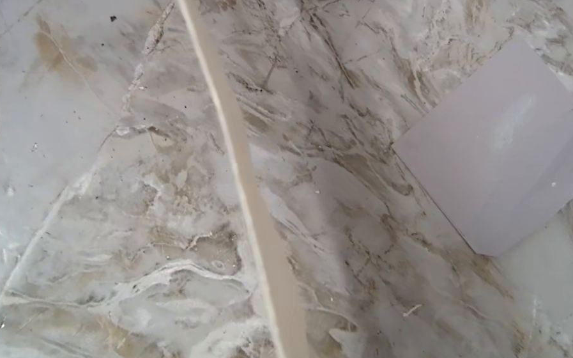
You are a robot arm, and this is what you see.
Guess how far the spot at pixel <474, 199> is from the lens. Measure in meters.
~0.372 meters
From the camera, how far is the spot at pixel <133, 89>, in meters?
~0.330 meters
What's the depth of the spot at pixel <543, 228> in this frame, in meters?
~0.381 meters
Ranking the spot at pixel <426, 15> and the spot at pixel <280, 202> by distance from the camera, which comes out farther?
The spot at pixel <426, 15>
